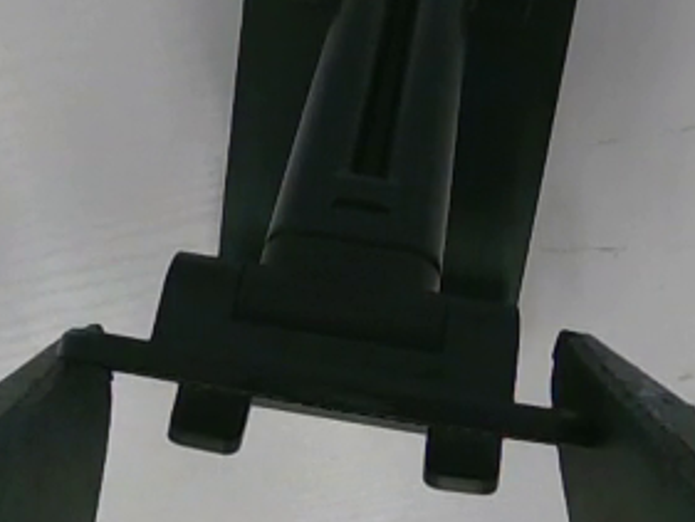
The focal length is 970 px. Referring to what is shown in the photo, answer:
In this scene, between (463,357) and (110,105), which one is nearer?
(463,357)

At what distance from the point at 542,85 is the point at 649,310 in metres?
0.075

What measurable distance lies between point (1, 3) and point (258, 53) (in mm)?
66

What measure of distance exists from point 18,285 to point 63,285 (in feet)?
0.038

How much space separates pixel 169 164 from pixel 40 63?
0.125 ft

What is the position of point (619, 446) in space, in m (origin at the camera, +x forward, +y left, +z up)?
(0.111, -0.031, -0.021)

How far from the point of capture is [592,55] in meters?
0.224

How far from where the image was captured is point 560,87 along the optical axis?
0.743ft

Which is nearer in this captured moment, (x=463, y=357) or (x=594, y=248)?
(x=463, y=357)

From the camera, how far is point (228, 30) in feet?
0.736

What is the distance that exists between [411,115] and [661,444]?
0.230ft

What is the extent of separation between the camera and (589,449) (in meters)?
0.123

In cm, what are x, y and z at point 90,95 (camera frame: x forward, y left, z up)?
(23.1, 6.1, 4.0)

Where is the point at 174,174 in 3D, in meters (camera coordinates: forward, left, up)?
(0.238, 0.042, 0.021)

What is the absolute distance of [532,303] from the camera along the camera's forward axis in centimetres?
24.8

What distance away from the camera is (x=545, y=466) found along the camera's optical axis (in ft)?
0.872

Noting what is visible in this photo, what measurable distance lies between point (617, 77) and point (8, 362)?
6.76 inches

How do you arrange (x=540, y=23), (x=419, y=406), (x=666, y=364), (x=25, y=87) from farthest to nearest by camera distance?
(x=666, y=364) > (x=25, y=87) > (x=540, y=23) > (x=419, y=406)

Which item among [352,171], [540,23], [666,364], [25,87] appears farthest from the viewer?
[666,364]

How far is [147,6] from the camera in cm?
22.3

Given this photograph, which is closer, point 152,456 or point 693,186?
point 693,186

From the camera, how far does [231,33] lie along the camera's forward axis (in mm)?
224

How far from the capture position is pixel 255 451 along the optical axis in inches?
10.51
